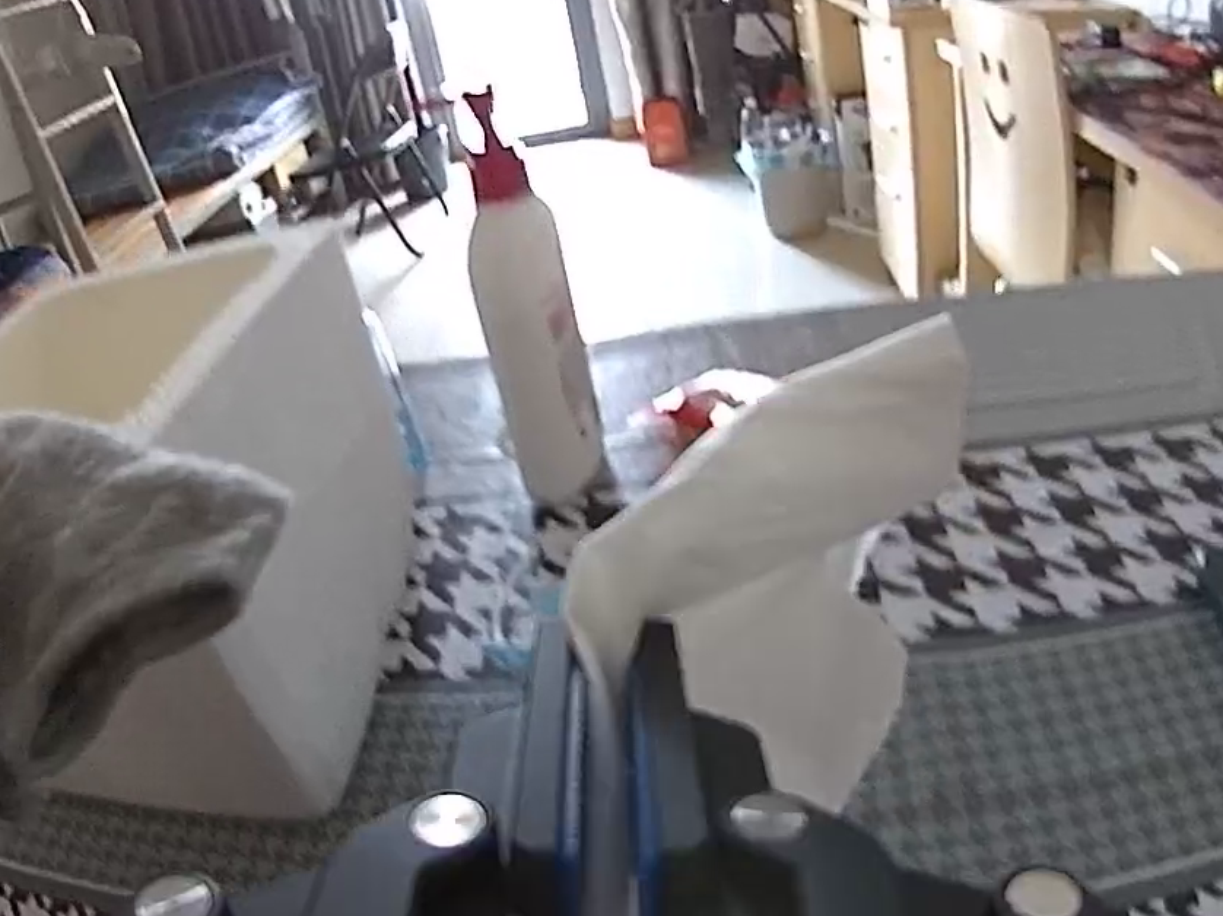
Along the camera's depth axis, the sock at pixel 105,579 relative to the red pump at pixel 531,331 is closer.
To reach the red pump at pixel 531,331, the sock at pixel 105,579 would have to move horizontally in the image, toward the right.
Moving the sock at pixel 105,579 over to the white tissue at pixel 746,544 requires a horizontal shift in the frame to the right.
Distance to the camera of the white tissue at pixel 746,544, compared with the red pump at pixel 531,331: closer.
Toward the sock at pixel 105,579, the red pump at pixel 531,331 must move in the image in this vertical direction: down.
